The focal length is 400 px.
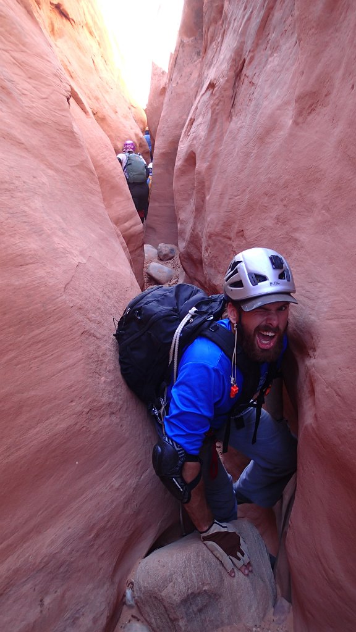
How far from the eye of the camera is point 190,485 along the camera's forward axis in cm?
221

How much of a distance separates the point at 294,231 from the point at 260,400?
102 cm

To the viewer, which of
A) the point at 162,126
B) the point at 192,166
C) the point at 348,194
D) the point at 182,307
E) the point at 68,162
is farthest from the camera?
the point at 162,126

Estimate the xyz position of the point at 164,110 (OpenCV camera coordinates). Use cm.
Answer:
(-31, -475, 926)

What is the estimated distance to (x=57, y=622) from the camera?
198 centimetres

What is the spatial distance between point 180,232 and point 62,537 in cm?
444

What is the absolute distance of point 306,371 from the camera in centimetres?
197

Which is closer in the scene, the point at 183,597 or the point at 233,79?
the point at 183,597

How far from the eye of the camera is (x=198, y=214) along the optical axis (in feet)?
14.8

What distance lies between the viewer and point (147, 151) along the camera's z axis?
1321cm

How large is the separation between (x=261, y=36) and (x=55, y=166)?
6.63 ft

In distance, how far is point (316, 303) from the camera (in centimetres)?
199

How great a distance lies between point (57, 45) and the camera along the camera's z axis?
795 cm

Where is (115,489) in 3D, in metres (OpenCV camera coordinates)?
(-0.37, 1.02, 2.34)

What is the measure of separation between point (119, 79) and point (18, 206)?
43.3 feet

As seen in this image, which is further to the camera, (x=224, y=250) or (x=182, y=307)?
(x=224, y=250)

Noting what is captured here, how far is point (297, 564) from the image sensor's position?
205 cm

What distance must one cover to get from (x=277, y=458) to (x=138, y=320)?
1357mm

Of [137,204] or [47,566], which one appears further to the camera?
[137,204]

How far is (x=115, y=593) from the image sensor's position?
7.44 feet

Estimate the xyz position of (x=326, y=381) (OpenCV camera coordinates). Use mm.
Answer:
(634, 281, 1713)

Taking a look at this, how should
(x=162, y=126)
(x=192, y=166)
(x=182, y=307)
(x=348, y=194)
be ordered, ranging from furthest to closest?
(x=162, y=126)
(x=192, y=166)
(x=182, y=307)
(x=348, y=194)

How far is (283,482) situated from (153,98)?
13078 mm
